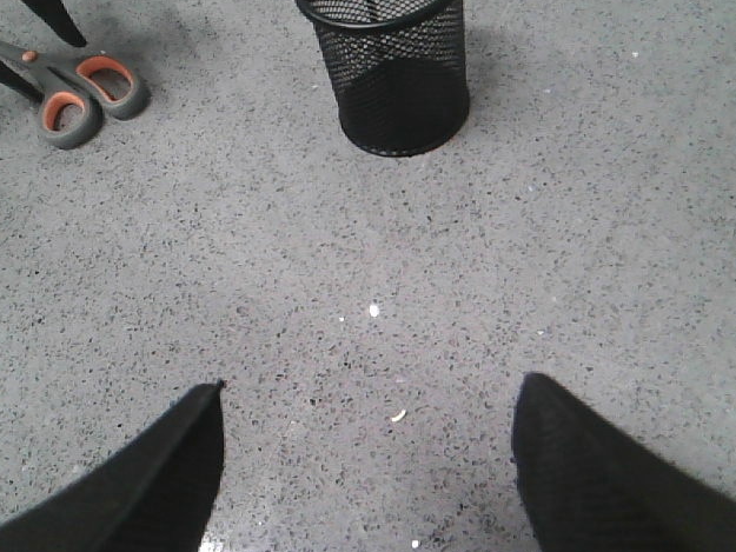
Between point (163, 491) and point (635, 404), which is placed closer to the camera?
point (163, 491)

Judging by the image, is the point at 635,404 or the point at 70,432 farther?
the point at 70,432

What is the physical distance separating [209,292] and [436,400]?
5.45 inches

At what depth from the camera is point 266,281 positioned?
31.7 centimetres

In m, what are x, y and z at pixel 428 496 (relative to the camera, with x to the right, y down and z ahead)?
(0.026, 0.095, 0.252)

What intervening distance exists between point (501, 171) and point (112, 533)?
293 mm

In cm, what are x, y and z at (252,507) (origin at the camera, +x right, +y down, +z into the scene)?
(-5.1, 10.3, 26.1)

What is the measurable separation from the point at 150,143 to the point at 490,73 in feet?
0.743

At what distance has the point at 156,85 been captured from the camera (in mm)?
411

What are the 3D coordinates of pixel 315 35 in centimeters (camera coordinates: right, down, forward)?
(-3.8, -17.1, 41.0)

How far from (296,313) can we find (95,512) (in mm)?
233

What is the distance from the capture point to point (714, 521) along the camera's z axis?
65 millimetres

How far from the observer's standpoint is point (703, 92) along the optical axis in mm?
330

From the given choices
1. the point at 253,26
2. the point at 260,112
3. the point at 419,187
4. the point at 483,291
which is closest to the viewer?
the point at 483,291

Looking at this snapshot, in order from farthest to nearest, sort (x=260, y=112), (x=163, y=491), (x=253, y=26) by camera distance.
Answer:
(x=253, y=26)
(x=260, y=112)
(x=163, y=491)

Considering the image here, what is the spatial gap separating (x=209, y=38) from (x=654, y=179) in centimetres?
32.1

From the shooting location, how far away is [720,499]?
71 mm

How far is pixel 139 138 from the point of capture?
1.271 feet

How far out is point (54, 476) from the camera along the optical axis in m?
0.284

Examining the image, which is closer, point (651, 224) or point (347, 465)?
point (347, 465)

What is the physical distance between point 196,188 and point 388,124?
0.126 m

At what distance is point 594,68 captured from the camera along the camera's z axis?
35.2cm

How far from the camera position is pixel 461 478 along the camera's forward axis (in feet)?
0.830
